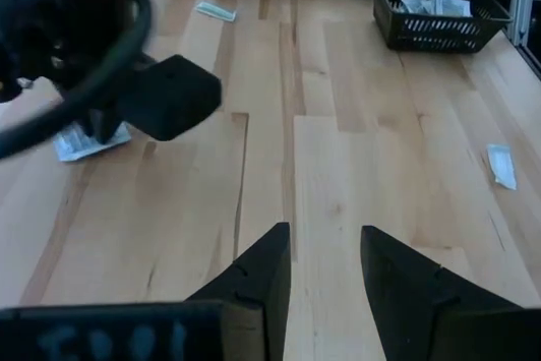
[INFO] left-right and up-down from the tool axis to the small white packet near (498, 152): Right: 0.188 m; down: 0.029 m.
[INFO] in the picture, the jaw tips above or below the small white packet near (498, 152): Below.
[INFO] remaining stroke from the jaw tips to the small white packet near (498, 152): 0.221 m.
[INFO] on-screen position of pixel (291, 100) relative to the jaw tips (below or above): Above.
